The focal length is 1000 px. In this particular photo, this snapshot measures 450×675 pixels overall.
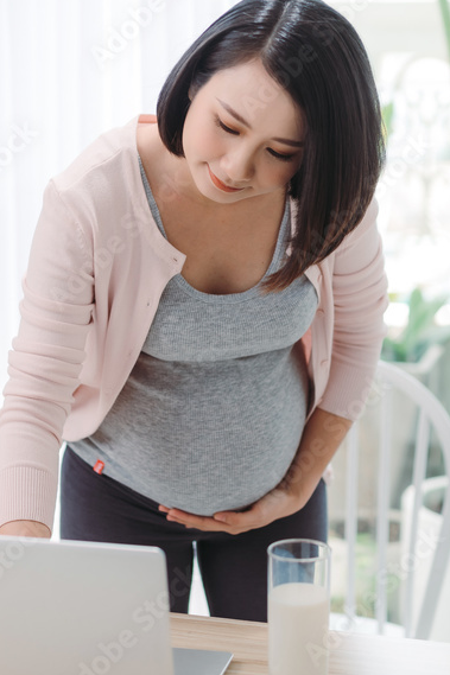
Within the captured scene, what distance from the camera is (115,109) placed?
2.12 metres

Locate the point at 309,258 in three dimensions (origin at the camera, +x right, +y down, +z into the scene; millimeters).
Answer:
(105, -99, 1236)

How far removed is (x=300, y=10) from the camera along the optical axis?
1.05 meters

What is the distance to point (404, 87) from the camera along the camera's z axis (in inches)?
82.2

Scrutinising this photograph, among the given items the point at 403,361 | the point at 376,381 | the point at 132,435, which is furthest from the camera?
the point at 403,361

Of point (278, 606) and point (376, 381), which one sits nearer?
point (278, 606)

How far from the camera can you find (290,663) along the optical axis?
95cm

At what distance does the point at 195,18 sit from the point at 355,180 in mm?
1028

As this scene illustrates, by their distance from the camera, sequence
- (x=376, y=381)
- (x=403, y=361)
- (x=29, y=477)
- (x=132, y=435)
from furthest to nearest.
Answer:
(x=403, y=361), (x=376, y=381), (x=132, y=435), (x=29, y=477)

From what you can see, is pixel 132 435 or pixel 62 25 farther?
pixel 62 25

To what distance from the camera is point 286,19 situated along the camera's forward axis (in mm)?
1040

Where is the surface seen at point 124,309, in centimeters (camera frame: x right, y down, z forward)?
(-12, -4, 122)

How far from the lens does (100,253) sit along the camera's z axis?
119cm

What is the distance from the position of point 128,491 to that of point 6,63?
119 cm

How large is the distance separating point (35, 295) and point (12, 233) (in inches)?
45.1

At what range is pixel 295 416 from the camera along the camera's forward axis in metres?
1.42

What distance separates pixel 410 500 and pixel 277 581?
1402 millimetres

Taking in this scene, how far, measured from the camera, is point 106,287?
47.5 inches

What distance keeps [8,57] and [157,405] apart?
118 centimetres

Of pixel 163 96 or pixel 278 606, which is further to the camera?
pixel 163 96

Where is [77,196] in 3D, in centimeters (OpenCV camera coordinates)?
(-17, -17, 117)

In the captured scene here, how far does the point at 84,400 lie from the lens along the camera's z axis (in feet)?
4.40

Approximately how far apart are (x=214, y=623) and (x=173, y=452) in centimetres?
25
